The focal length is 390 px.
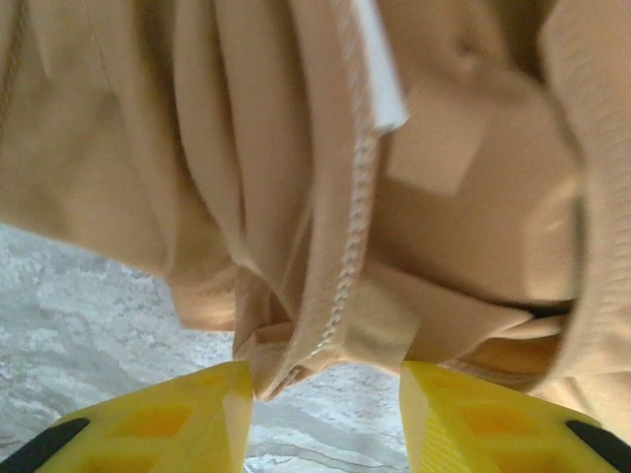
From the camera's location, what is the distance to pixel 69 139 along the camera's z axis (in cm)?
9.9

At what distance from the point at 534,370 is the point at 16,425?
0.582 ft

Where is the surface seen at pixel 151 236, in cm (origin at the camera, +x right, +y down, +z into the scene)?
(-4.9, 0.0, 11.2)

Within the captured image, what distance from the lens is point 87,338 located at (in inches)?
5.10

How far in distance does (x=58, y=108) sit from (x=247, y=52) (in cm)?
5.5

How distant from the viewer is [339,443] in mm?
163

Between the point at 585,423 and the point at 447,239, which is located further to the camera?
the point at 447,239

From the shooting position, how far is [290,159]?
0.077m

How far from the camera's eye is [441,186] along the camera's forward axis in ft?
0.274

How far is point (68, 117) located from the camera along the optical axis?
0.317 feet

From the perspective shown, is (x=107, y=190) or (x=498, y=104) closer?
(x=498, y=104)

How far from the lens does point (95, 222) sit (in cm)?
11.0

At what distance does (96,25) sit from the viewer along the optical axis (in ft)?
0.280

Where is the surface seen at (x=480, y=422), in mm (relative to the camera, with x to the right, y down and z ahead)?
(30, 34, 71)

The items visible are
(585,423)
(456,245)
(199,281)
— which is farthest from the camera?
(199,281)

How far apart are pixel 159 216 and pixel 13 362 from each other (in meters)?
0.083

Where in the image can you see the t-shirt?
[445, 245]

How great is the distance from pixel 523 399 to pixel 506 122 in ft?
0.175

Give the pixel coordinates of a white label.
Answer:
[381,69]
